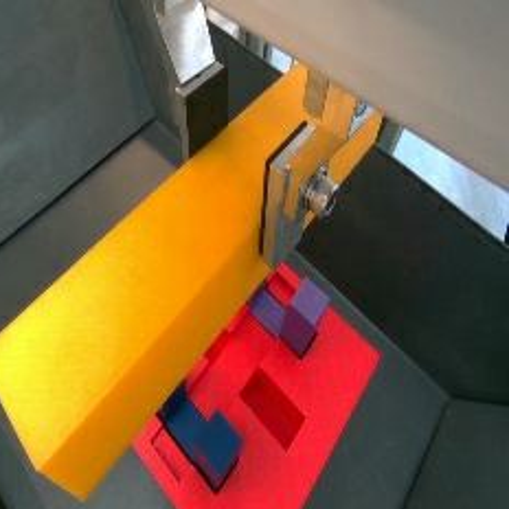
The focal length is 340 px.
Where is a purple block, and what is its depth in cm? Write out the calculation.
Pixel: (308, 303)
Endpoints: (289, 311), (317, 323)
Size in pixels = √((317 - 289)² + (323 - 311)²) = 30 px
Physical size ≈ 2.8 cm
Depth = focal length · physical size / size in pixels = 340 · 2.8 / 30 = 31.7 cm
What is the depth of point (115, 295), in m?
0.110
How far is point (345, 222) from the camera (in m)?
0.409
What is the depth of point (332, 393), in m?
0.356
